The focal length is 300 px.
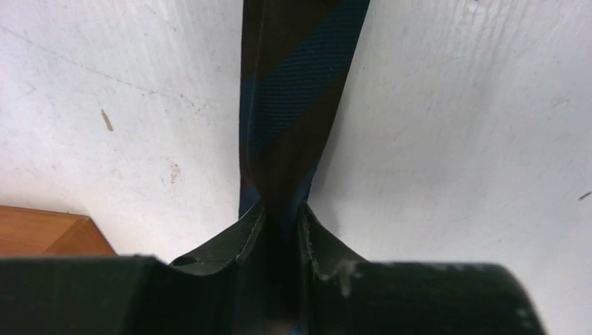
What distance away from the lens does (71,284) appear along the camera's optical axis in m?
0.03

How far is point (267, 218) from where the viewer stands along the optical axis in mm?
119

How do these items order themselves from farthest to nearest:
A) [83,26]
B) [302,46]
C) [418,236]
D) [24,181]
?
[24,181] → [418,236] → [83,26] → [302,46]

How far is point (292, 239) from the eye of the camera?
13.0cm

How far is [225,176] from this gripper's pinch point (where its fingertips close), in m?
0.04

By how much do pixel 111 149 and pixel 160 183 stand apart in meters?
0.03

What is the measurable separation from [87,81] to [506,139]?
0.19m

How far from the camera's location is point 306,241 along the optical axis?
9.0 cm

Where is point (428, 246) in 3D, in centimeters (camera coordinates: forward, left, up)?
(16.0, -7.2, -4.0)

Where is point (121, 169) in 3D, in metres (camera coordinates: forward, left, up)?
(0.178, 0.102, 0.001)

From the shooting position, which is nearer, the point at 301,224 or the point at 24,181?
the point at 301,224

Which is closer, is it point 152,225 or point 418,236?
point 418,236

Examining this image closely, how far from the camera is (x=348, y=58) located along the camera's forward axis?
0.11 meters

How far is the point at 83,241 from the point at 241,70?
186 millimetres

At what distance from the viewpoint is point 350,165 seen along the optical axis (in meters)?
0.14

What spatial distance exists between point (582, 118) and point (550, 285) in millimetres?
101

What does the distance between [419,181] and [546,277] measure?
0.09m

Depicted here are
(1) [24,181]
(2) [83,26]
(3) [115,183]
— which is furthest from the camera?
(1) [24,181]

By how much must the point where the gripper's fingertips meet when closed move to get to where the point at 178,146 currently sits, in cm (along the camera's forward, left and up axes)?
(0.8, 5.5, 3.0)

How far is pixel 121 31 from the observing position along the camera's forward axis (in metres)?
0.12

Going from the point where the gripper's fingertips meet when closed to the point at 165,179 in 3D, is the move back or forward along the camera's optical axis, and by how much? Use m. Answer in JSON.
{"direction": "forward", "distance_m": 0.026}

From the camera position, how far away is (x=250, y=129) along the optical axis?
121mm

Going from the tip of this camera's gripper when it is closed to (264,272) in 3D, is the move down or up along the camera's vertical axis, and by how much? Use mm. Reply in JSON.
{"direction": "down", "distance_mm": 22}

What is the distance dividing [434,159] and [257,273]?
0.09 meters

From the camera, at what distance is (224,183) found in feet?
0.55

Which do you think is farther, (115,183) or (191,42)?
(115,183)

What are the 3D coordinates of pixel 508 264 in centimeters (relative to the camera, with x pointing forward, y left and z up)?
(15.7, -11.2, -4.9)
